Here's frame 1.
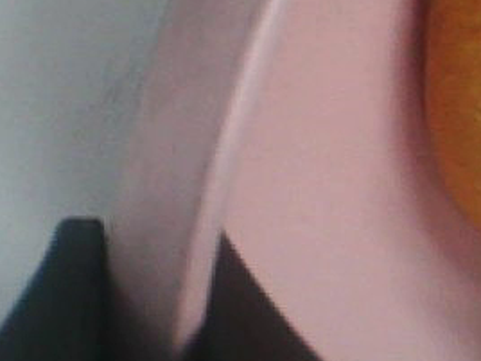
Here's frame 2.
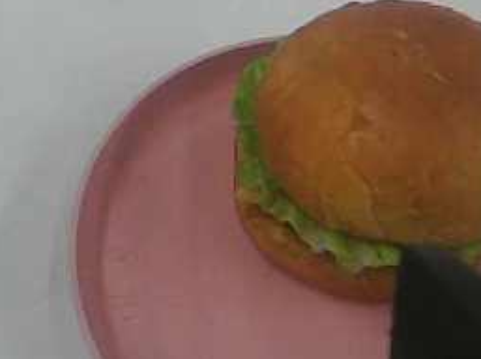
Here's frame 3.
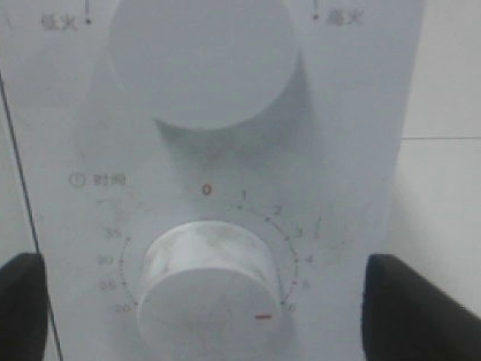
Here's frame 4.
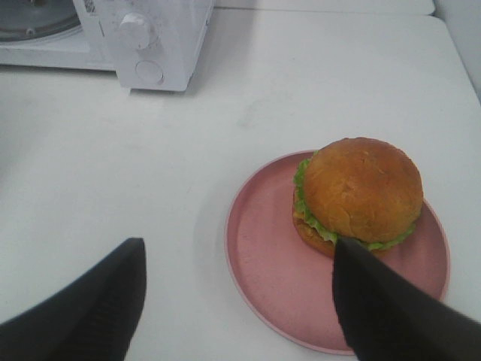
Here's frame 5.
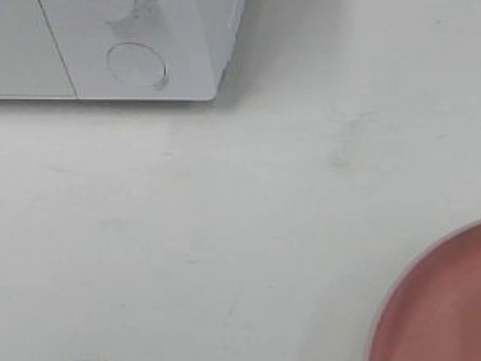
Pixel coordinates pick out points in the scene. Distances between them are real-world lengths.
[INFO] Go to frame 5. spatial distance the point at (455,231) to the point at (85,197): 22.9 centimeters
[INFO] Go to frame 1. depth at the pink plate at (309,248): 14.7 centimeters
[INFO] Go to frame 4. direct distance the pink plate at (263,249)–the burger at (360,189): 12.7 centimeters
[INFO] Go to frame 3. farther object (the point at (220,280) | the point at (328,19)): the point at (220,280)
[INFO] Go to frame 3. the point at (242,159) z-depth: 14.9 centimeters
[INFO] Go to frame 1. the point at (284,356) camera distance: 8.9 centimeters
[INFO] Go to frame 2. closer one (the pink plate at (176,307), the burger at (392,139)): the burger
